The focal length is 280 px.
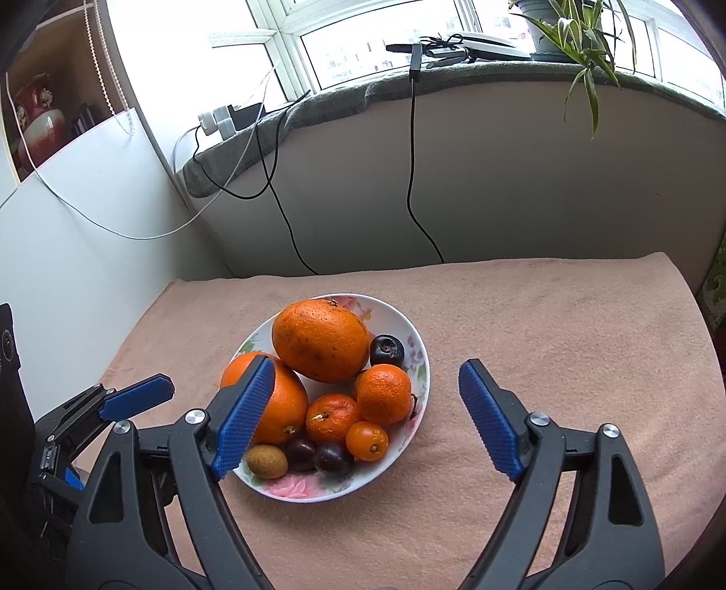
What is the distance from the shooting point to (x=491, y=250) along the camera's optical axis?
40.6 cm

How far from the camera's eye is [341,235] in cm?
46.3

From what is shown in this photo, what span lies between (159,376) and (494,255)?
1.467 ft

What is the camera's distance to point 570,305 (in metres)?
0.198

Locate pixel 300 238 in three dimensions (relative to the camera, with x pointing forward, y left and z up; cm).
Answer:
(49.2, 11.6, 8.7)

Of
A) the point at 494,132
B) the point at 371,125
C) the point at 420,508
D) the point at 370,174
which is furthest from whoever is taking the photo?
the point at 370,174

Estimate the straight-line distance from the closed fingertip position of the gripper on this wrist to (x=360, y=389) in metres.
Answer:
0.036

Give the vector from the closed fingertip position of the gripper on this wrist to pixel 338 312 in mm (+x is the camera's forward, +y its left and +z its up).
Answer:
(61, 19, 19)

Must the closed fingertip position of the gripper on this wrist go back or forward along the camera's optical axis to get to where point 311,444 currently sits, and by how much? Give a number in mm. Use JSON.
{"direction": "forward", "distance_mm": 30}

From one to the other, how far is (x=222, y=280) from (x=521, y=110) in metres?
0.504

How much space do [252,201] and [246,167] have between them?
70 mm

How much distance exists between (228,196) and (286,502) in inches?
19.87

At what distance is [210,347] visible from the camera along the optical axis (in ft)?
1.008

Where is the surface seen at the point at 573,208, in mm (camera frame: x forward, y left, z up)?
(315, -307, 114)

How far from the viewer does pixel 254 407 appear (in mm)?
91

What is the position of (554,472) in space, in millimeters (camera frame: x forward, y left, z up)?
(46, -48, -47)

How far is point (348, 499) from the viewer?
14.8 centimetres

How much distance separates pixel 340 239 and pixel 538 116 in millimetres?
364

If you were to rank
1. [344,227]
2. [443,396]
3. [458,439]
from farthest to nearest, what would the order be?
[344,227] > [443,396] > [458,439]

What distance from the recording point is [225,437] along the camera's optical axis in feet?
0.220

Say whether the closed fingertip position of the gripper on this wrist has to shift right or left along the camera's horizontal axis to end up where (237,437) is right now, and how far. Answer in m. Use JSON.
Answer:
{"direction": "left", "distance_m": 0.042}

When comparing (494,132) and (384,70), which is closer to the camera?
(494,132)

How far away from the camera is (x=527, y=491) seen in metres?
0.043

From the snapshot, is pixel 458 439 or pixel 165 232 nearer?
pixel 458 439

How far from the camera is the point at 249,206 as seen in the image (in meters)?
0.475

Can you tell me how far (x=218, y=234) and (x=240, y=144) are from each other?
24.8 centimetres

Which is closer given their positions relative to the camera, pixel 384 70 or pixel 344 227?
pixel 344 227
